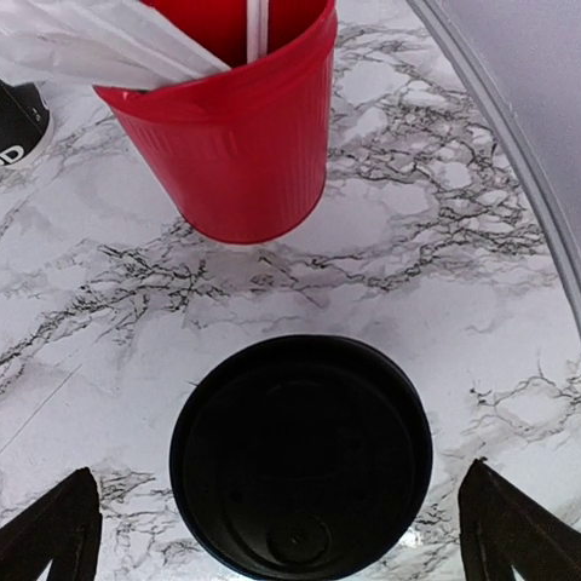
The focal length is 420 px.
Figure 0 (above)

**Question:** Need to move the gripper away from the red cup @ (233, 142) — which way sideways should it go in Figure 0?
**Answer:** Right.

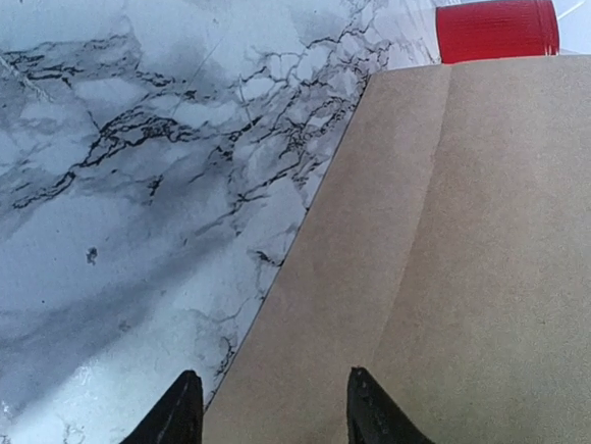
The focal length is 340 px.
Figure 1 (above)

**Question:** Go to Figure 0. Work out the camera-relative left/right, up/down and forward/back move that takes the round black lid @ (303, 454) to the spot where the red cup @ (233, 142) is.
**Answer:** Left: 24 mm, up: 106 mm, forward: 29 mm.

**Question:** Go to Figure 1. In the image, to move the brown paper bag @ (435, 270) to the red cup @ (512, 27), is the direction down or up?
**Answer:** Up.

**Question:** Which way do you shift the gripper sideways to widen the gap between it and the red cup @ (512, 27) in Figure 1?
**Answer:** Left.

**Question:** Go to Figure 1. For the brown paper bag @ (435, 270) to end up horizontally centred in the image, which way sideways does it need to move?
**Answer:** Left.

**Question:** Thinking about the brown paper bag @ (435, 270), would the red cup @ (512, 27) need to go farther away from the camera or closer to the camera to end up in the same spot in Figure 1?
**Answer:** Closer.

